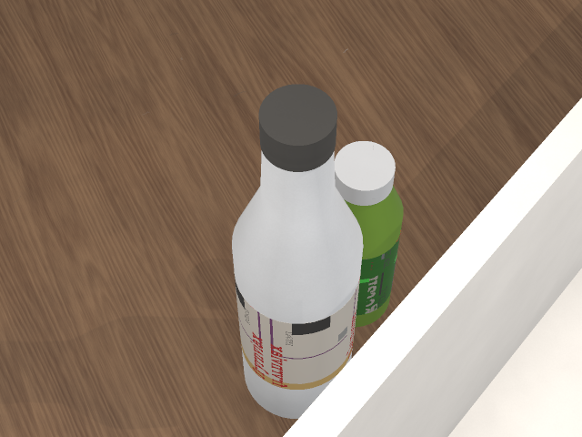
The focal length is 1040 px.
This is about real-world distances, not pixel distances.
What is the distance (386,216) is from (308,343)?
78mm

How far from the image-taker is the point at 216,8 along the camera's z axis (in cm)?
74.4

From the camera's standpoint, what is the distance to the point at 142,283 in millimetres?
622

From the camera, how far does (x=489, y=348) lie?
505 mm

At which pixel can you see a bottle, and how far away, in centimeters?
(296,257), 44.5 centimeters

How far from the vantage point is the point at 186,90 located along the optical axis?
0.703 meters

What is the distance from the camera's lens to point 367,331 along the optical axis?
605 mm

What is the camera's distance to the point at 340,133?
2.241 ft

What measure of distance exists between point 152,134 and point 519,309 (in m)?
0.283

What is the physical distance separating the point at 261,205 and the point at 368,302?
6.37 inches

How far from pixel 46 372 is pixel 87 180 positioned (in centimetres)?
13.3

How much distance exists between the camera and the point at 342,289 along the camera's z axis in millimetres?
468

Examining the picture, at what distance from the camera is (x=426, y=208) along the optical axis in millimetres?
651

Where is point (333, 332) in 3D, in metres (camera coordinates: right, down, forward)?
(0.020, 0.055, 0.498)

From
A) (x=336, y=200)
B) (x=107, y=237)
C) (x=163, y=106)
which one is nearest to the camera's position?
(x=336, y=200)

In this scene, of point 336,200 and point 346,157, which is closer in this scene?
point 336,200

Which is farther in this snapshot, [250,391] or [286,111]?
[250,391]

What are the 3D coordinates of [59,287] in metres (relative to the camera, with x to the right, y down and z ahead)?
(-0.138, 0.041, 0.621)
